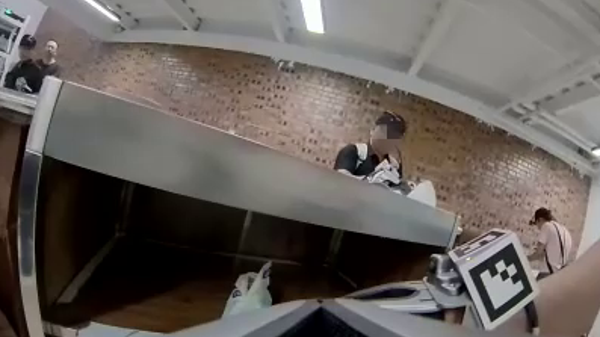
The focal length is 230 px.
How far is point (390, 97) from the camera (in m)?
2.485
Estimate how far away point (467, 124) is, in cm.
238.2
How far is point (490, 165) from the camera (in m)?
2.339
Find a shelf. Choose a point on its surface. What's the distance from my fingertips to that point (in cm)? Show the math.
Where the fingertips would meet: at (318, 295), depth ~ 11.0 cm
Shelf: at (219, 176), depth ~ 24.2 cm
Forward = object depth - fingertip depth = 24.2 - 11.0 = 13.2 cm
Right of the fingertips ~ -9.9 cm
Down from the fingertips ~ -7.0 cm
Total distance = sqrt(forward**2 + right**2 + down**2) = sqrt(13.2**2 + (-9.9)**2 + (-7.0)**2) = 17.9 cm
